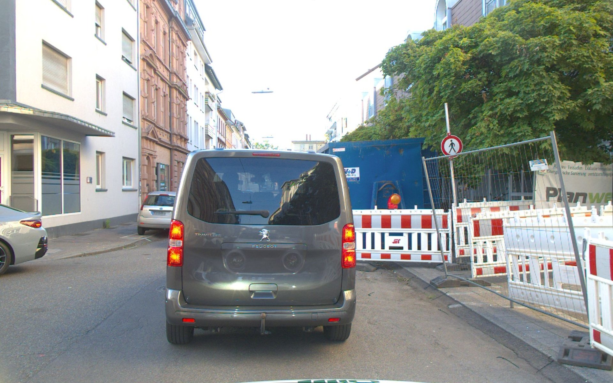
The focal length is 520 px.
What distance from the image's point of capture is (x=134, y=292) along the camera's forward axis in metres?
7.67

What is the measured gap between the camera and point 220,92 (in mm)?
59301

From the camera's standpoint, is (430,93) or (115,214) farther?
(115,214)

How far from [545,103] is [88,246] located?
1176 centimetres

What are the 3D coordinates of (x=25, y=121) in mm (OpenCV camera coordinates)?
(-7798, -1747, 14052)

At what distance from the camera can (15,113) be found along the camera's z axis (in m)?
13.0

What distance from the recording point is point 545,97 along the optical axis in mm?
8772

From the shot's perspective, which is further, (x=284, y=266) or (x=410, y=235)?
(x=410, y=235)

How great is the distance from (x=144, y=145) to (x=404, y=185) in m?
17.8

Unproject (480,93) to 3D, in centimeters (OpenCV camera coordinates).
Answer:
(378, -201, 1150)

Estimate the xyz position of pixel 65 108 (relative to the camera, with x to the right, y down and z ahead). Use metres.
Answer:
(-8.00, -2.47, 16.75)

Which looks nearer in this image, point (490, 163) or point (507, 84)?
point (507, 84)

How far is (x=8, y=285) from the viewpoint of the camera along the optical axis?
27.4ft

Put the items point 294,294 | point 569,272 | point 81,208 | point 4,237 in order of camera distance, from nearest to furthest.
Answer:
point 294,294
point 569,272
point 4,237
point 81,208

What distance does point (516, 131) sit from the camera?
9042 mm

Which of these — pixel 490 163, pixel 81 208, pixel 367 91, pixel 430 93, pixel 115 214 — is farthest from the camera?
pixel 367 91

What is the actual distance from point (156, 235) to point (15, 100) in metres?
6.17

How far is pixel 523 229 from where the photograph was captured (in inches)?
250

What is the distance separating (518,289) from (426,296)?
1576 millimetres

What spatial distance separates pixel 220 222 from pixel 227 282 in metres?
0.52

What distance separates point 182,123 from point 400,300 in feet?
99.9

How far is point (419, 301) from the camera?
7402 millimetres

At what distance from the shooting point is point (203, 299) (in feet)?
15.1
